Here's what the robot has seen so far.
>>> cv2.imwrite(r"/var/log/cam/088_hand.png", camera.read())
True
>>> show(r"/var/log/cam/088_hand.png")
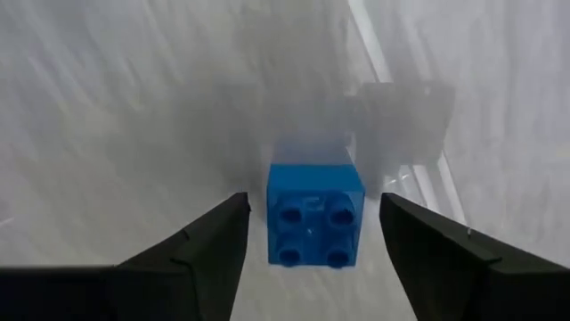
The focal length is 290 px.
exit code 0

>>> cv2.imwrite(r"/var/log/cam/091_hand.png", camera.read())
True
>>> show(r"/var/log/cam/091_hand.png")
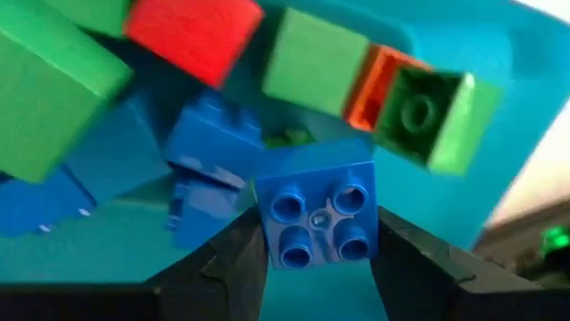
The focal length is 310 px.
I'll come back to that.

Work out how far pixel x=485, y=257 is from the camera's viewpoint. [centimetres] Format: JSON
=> {"result_cm": 20}
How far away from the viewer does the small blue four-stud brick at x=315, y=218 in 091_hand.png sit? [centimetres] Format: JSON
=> {"result_cm": 9}
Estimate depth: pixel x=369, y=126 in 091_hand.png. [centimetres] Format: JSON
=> {"result_cm": 13}
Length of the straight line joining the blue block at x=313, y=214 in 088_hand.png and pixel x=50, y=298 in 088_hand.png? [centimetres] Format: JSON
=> {"result_cm": 7}
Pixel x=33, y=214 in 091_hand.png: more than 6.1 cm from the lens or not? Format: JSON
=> {"result": true}
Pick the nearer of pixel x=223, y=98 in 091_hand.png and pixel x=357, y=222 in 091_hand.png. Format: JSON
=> {"result": "pixel x=357, y=222 in 091_hand.png"}
